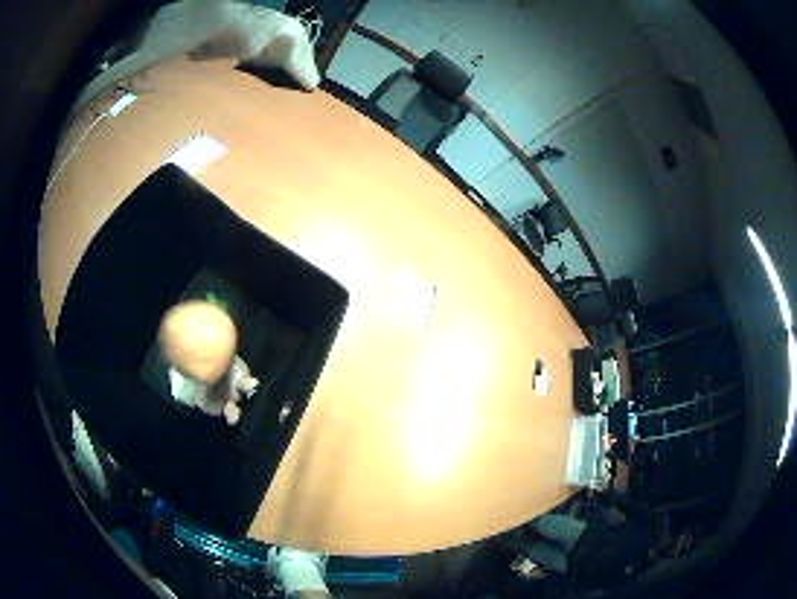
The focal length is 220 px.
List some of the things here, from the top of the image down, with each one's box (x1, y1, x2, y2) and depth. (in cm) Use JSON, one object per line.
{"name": "black office chair", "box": [518, 201, 570, 256], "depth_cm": 245.6}
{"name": "small white card", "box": [532, 361, 553, 395], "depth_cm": 92.3}

